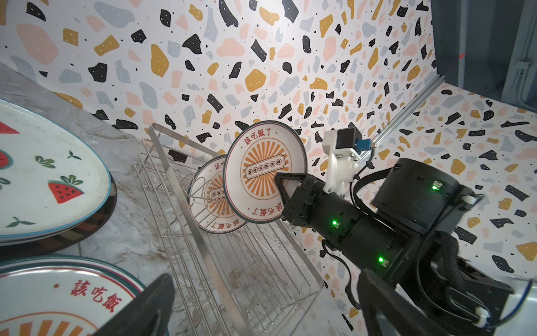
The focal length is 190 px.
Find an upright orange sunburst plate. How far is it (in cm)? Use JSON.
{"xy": [266, 171], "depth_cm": 36.6}
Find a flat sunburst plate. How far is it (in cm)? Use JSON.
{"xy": [58, 297], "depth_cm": 17.6}
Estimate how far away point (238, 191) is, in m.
0.36
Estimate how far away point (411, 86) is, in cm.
82.8
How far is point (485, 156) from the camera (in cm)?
68.9
